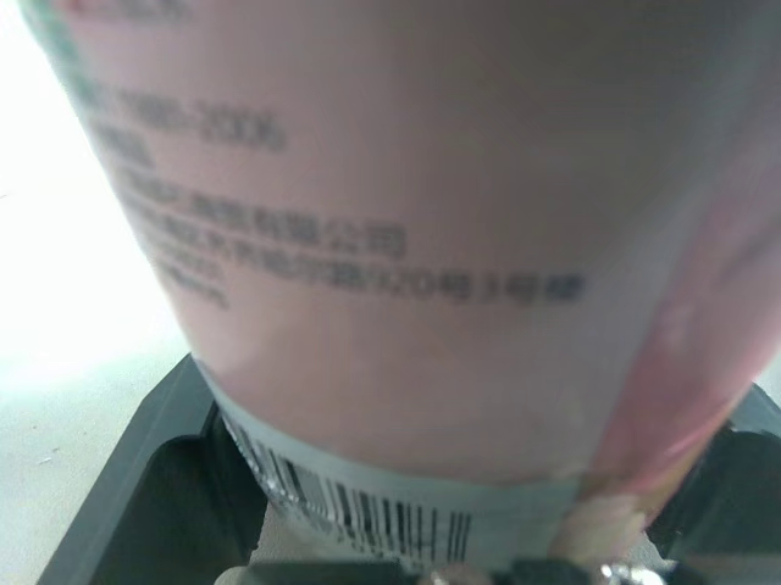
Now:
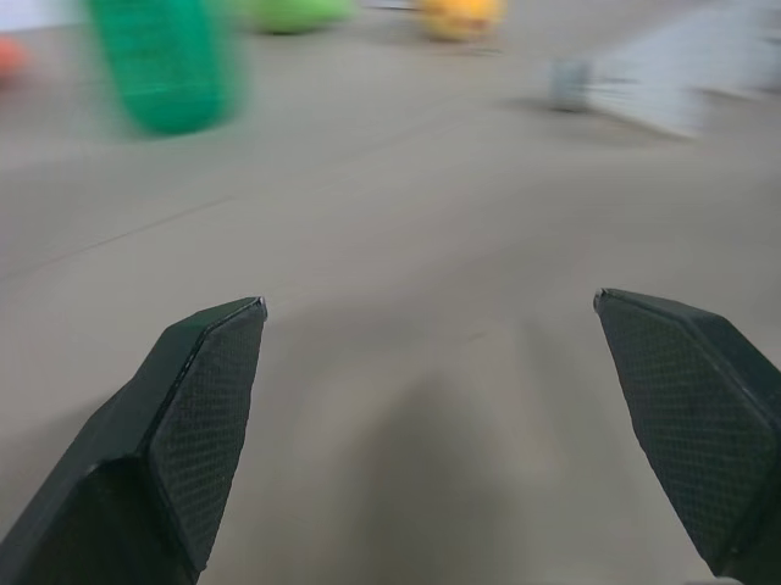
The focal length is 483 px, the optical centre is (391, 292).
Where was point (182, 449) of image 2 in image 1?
on the gripper
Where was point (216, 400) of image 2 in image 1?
on the gripper
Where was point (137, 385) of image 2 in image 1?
on the gripper
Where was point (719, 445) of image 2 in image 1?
on the gripper
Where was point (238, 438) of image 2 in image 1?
on the gripper
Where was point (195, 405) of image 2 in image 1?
on the gripper
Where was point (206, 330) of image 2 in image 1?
on the gripper
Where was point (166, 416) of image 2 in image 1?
on the gripper
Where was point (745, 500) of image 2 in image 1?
on the gripper
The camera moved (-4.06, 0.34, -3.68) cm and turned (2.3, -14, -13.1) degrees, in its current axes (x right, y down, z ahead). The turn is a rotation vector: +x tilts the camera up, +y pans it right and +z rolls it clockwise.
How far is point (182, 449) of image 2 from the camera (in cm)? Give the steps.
Same point in image 1: it moves with the camera, so can't triangulate
Depth ≈ 6.3 cm
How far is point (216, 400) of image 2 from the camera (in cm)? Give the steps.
Same point in image 1: it moves with the camera, so can't triangulate
Depth ≈ 7.5 cm
